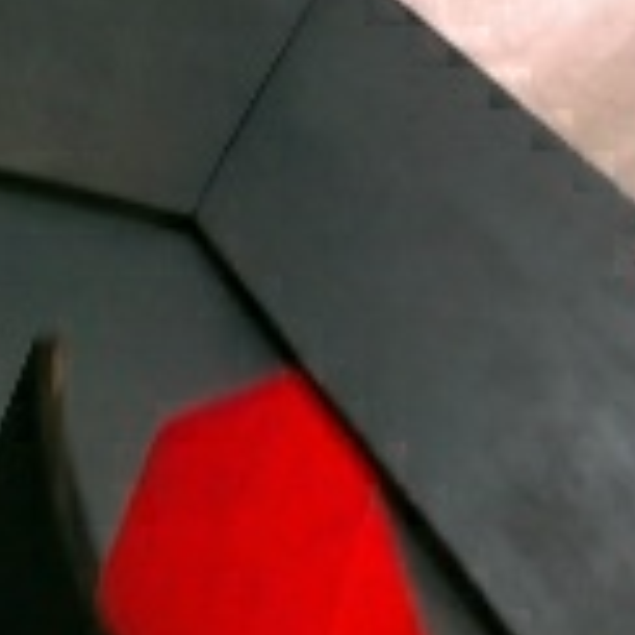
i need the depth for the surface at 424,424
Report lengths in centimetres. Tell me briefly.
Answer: From where the picture was taken, the surface at 424,424 is about 40.0 centimetres away.
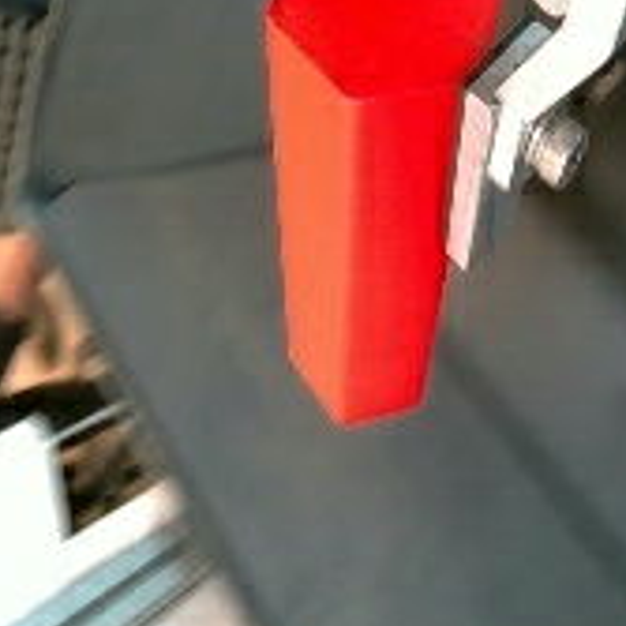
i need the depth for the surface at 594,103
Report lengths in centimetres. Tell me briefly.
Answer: From where the picture was taken, the surface at 594,103 is about 37.6 centimetres away.
